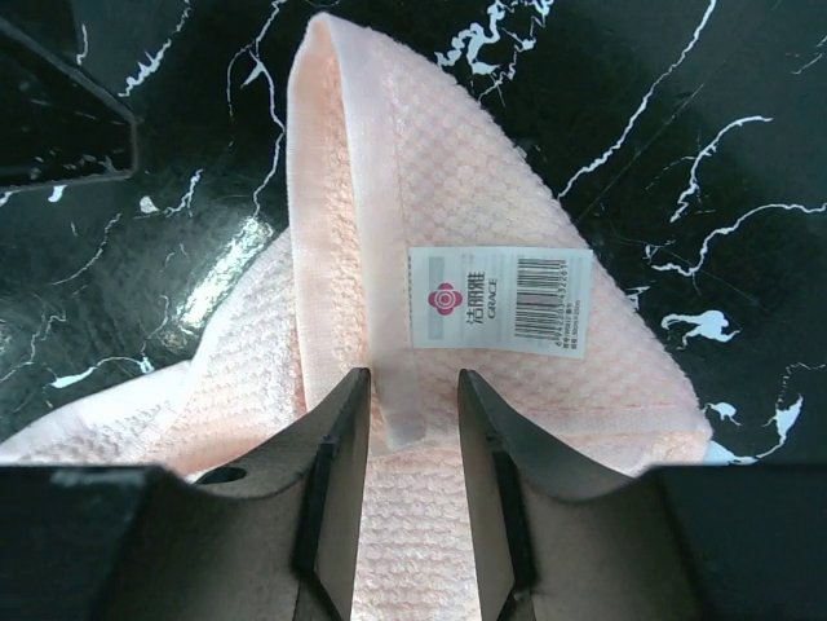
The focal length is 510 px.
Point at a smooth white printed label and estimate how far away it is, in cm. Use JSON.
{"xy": [478, 298], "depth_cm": 14.2}
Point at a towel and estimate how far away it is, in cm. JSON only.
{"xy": [401, 167], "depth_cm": 13.4}
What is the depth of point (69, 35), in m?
0.127
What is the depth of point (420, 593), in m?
0.162
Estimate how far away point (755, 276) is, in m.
0.159
